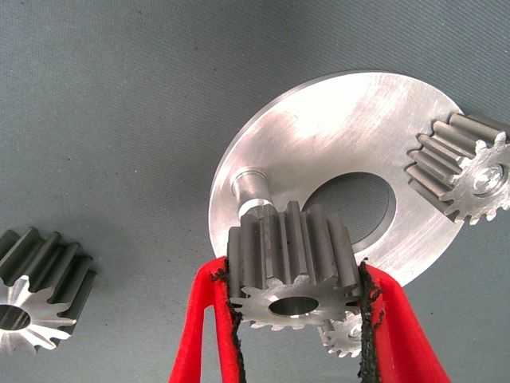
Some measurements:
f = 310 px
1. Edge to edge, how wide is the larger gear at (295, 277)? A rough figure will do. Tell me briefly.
4cm or so.
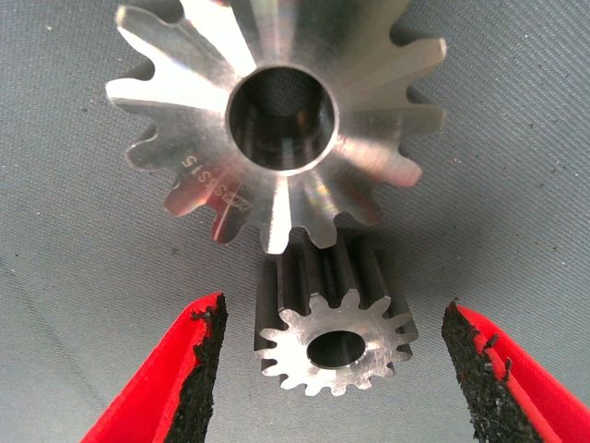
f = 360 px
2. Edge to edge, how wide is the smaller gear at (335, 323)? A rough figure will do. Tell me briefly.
4cm or so.
